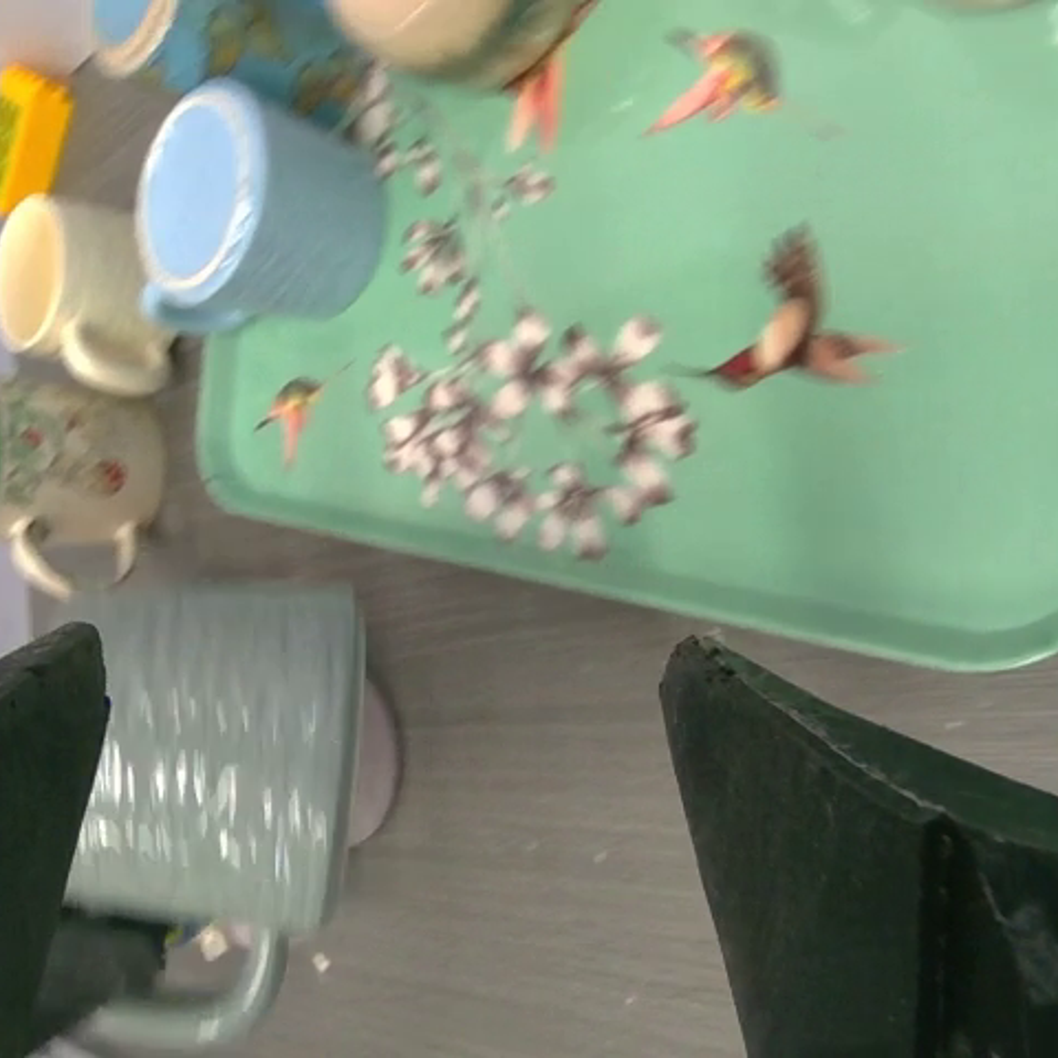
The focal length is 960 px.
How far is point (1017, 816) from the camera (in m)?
0.077
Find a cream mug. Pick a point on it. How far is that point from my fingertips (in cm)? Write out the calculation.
Where the fingertips would meet: at (381, 656), depth ≈ 14.9 cm
Cream mug: at (65, 263), depth ≈ 54.0 cm
Forward = object depth − fingertip depth = 54.0 − 14.9 = 39.1 cm
Right of the fingertips ≈ -18.7 cm
Down from the fingertips ≈ -17.6 cm
Total distance = √(forward² + right² + down²) = √(39.1² + (-18.7)² + (-17.6)²) = 46.8 cm
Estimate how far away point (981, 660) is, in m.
0.283
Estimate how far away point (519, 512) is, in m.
0.417
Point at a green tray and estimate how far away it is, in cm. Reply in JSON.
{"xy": [902, 516], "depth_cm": 31.1}
